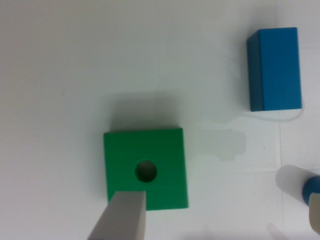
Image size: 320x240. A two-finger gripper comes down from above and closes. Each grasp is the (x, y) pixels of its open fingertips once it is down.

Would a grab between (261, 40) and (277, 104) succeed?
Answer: No

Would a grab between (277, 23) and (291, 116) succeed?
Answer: Yes

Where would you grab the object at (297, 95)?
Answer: [[236, 75], [302, 70]]

